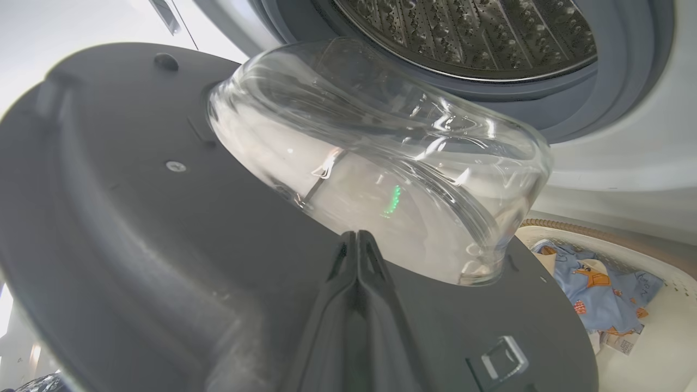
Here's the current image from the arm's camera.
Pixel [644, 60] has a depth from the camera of 0.119 meters.
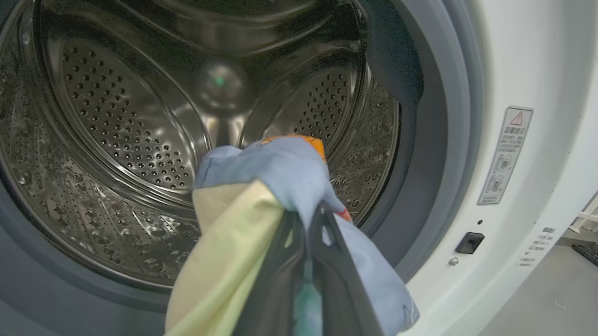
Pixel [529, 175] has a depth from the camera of 0.216 meters.
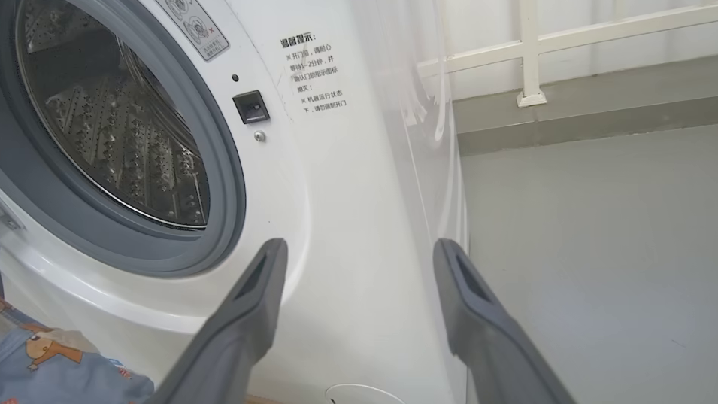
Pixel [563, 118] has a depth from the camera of 0.851 meters.
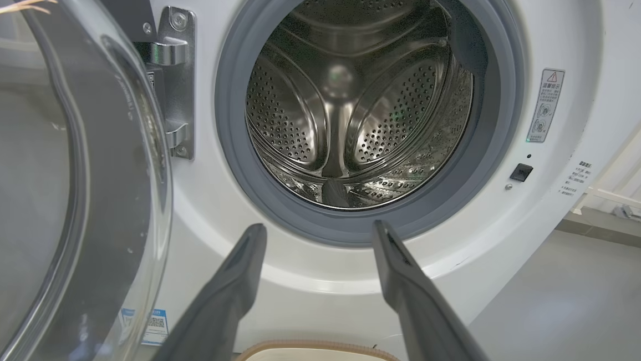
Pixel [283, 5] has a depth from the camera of 0.224 meters.
